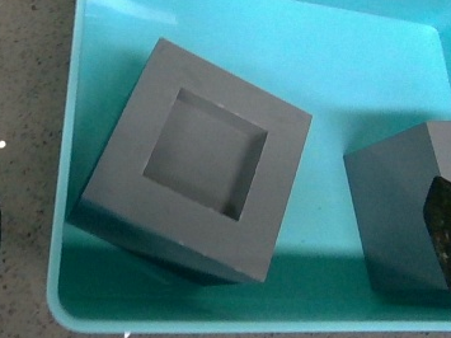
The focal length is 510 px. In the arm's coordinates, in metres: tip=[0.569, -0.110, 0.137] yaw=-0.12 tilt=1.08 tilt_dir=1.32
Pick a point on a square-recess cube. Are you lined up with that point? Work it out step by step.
Square-recess cube: at (188, 189)
Spot straight below the gripper: (74, 330)
Gap right in the image ≈ 0.037 m
Gap up in the image ≈ 0.052 m
Image right, in the arm's axes = (cos(yaw), sin(yaw)) = (cos(-0.12), sin(-0.12)) = (0.993, -0.120)
Image up, in the arm's axes = (-sin(yaw), cos(yaw)) = (0.120, 0.993)
Move = gap right * image right + gap up * image up = 0.037 * (0.993, -0.120) + 0.052 * (0.120, 0.993) = (0.043, 0.047) m
Target = tip + move = (0.569, -0.110) + (0.043, 0.047) = (0.612, -0.063) m
Distance to move = sqrt(0.043^2 + 0.047^2) = 0.064 m
Lined up (within 0.02 m)? 0.064 >= 0.02, so no
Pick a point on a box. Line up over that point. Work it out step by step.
Box: at (385, 18)
Spot straight below the gripper: (74, 330)
Gap right in the image ≈ 0.226 m
Gap up in the image ≈ 0.242 m
Image right, in the arm's axes = (cos(yaw), sin(yaw)) = (cos(-0.12), sin(-0.12)) = (0.993, -0.120)
Image up, in the arm's axes = (-sin(yaw), cos(yaw)) = (0.120, 0.993)
Move = gap right * image right + gap up * image up = 0.226 * (0.993, -0.120) + 0.242 * (0.120, 0.993) = (0.253, 0.213) m
Target = tip + move = (0.569, -0.110) + (0.253, 0.213) = (0.822, 0.103) m
Distance to move = sqrt(0.253^2 + 0.213^2) = 0.331 m
Lined up before the move (within 0.02 m)? 0.331 >= 0.02, so no
